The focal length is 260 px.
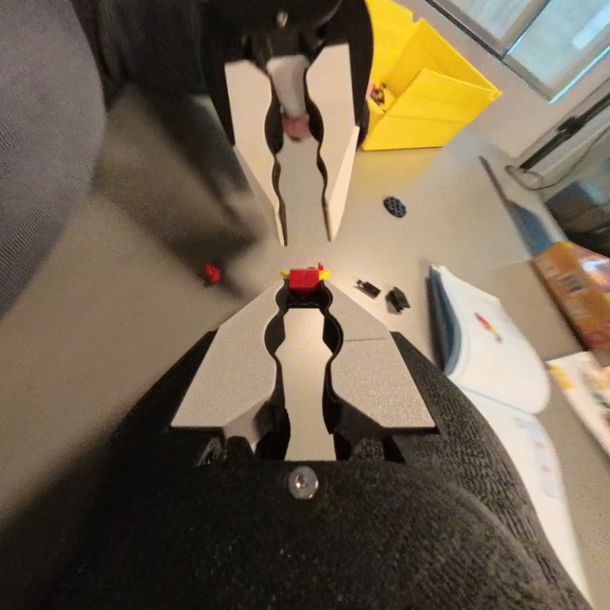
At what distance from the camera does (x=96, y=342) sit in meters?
0.134

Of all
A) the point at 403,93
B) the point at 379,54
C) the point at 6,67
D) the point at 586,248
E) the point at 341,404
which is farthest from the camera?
the point at 586,248

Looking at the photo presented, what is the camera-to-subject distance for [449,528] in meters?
0.044

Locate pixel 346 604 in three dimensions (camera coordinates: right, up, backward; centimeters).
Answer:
(0.6, -4.3, -3.7)

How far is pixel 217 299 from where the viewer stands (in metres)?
0.172

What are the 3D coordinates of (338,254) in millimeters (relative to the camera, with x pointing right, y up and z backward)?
(31, 47, -240)

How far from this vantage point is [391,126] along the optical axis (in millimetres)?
340

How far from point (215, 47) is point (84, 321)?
16.7 cm

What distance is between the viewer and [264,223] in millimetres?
222

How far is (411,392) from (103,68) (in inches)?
13.04

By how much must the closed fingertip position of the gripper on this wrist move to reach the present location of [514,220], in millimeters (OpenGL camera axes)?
(388, 143, -319)

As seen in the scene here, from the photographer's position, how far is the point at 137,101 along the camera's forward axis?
9.01 inches

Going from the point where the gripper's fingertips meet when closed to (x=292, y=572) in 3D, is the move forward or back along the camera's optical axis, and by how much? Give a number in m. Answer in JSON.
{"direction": "back", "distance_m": 0.114}

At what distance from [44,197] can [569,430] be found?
437mm

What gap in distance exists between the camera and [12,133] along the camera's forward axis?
10.4 centimetres

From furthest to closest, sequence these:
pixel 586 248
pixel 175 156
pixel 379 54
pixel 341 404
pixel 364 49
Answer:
pixel 586 248, pixel 379 54, pixel 175 156, pixel 364 49, pixel 341 404

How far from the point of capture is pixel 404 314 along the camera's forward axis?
23.7 cm

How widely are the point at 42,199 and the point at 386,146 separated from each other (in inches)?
15.94

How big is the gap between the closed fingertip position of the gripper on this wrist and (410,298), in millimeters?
142

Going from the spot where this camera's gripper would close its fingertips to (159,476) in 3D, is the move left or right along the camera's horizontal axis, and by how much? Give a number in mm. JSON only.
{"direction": "left", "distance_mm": 31}

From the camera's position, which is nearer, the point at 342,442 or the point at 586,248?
the point at 342,442

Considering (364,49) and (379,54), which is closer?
(364,49)

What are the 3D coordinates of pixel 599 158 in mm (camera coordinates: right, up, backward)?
(2781, 1383, -2420)

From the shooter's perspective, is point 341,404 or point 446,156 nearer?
point 341,404

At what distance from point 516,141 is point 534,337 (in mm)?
3496

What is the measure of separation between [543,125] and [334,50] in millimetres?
3734

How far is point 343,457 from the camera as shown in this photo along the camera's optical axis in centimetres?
15.5
